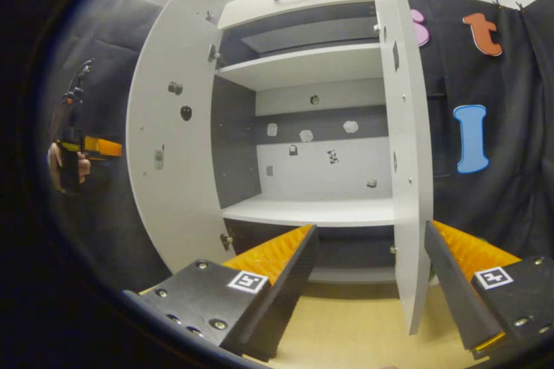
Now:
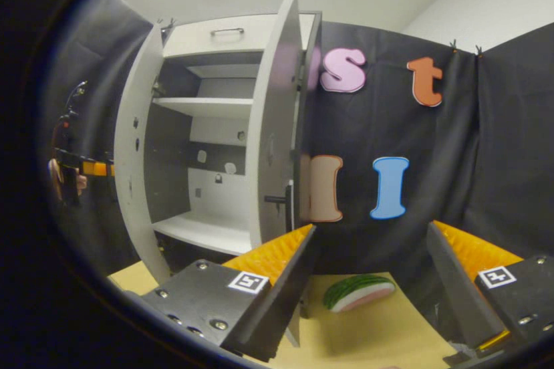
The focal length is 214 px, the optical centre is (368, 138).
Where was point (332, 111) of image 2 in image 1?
hidden
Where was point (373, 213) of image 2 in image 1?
[459, 167]
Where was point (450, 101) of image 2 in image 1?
[509, 51]
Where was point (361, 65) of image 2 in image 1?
[421, 22]
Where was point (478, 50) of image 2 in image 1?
[519, 6]
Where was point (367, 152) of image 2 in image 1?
[446, 103]
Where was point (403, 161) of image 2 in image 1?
[481, 108]
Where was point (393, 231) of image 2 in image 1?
[479, 186]
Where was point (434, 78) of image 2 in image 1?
[490, 31]
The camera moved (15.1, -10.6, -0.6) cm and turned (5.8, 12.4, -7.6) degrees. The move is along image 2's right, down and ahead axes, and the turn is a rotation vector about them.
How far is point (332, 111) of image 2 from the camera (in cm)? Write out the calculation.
In image 1: hidden, so can't triangulate
Estimated depth ≈ 85.6 cm
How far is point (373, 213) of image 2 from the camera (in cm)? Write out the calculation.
In image 1: (459, 167)
Lens distortion: too large to triangulate
Estimated depth ≈ 87.5 cm
